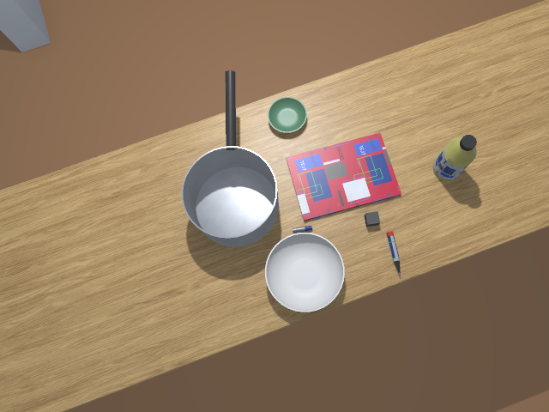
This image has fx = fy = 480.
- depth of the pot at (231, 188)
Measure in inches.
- 44.0 inches or so.
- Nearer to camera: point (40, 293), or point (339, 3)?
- Point (40, 293) is closer to the camera.
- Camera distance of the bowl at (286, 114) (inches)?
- I'd say 45.6 inches.
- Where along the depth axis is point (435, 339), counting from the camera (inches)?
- The camera is 67.3 inches from point (435, 339).
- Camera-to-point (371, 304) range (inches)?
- I'd estimate 69.1 inches.
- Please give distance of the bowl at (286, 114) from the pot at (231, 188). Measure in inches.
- That's roughly 8.9 inches.
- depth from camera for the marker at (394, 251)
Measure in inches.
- About 41.1 inches.
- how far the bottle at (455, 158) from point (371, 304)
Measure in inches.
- Estimated: 35.4 inches.
